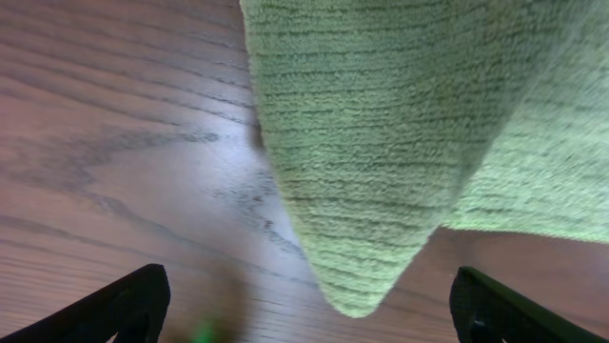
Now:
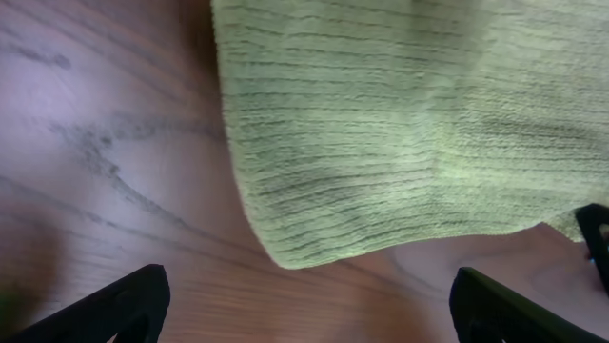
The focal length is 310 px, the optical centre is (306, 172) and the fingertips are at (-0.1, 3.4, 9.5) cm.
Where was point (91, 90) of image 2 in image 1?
[237, 156]
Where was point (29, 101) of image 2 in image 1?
[196, 176]
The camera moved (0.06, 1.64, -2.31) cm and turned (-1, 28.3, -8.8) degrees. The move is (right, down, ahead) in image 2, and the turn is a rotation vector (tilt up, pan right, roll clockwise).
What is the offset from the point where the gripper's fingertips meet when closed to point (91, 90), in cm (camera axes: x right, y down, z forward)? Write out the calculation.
Match in image 1: (237, 156)
Lens distortion: small
With the camera's turn undone = (237, 156) rotated by (1, -28.3, 8.8) degrees = (44, 117)
Parallax in x = 44 - 91 = -47 px
Pixels from centre = 44 - 306 = -262 px
Depth = (focal length × move right - pixels from centre × move ahead) / parallax = (310 × 0.06 - (-262) × (-2.31)) / (-47) = (18.6 - 605.22) / (-47) = -586.62 / (-47) = 12.5 cm
Right of the camera ≈ -8.8 cm
Down from the camera ≈ -3.4 cm
Offset = (right, down, depth) - fingertips = (-8.8, -3.4, 12.5) - (-0.1, 3.4, 9.5) = (-8.7, -6.8, 3.0) cm
Between the fingers? no
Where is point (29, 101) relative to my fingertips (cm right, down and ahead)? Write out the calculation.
Match in image 1: (196, 176)
Lens distortion: small
With the camera's turn undone = (196, 176) rotated by (1, -28.3, 8.8) degrees = (-34, 132)
Parallax in x = -34 - 29 = -63 px
Pixels from centre = -34 - 306 = -340 px
Depth = (focal length × move right - pixels from centre × move ahead) / parallax = (310 × 0.06 - (-340) × (-2.31)) / (-63) = (18.6 - 785.4) / (-63) = -766.8 / (-63) = 12.2 cm
Right of the camera = (x - centre x) × depth / focal length = (29 - 306) × 12.2 / 310 = -10.9 cm
Down from the camera = (y - centre y) × depth / focal length = (101 - 172) × 12.2 / 310 = -2.8 cm
Offset = (right, down, depth) - fingertips = (-10.9, -2.8, 12.2) - (-0.1, 3.4, 9.5) = (-10.8, -6.2, 2.7) cm
Between the fingers? no
